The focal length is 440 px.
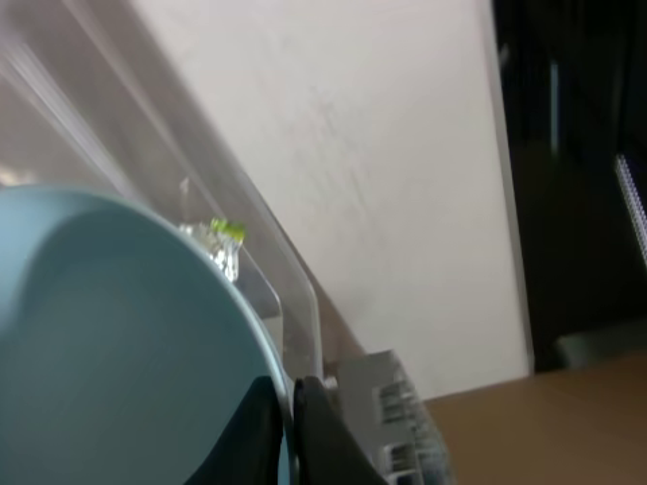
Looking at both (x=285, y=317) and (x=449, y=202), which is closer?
(x=285, y=317)

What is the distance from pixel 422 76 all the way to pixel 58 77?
1.438 feet

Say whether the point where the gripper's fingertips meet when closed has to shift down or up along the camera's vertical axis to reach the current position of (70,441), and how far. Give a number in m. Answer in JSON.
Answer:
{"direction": "down", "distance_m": 0.026}

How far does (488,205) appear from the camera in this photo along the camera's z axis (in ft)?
2.470

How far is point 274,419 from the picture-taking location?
0.076m

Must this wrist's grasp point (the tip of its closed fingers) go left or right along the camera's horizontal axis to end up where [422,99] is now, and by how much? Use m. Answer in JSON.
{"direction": "right", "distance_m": 0.140}

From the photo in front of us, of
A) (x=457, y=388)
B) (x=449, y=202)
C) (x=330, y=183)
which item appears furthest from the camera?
(x=457, y=388)

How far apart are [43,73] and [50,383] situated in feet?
0.751

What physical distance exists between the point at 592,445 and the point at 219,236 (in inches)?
44.89

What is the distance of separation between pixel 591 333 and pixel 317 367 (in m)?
1.138

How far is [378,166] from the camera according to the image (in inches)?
26.25

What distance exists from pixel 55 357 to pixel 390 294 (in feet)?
2.622

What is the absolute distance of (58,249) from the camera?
0.383ft

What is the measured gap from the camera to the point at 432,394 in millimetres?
1239

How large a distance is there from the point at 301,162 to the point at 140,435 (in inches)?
21.52

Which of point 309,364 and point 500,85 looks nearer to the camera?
point 309,364

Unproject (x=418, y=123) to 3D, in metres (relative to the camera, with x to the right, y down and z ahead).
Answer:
(0.131, -0.167, 0.623)

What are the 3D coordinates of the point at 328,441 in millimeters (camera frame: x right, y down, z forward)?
(1, 29, 65)

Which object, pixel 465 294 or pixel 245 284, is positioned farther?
pixel 465 294

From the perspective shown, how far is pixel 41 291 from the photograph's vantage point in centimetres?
12.1

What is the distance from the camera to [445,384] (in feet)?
3.964

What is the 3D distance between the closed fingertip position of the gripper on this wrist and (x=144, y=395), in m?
0.054

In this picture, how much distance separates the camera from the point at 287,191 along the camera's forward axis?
0.679 meters

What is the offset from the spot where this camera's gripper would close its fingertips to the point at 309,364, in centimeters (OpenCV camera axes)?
(-0.4, 6.6, 26.4)

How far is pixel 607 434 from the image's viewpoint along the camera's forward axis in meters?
1.082

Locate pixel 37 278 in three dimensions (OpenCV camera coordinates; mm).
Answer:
(-83, 10, 120)

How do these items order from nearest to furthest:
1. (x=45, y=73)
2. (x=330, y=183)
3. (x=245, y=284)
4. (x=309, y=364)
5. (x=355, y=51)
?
(x=45, y=73)
(x=309, y=364)
(x=245, y=284)
(x=355, y=51)
(x=330, y=183)
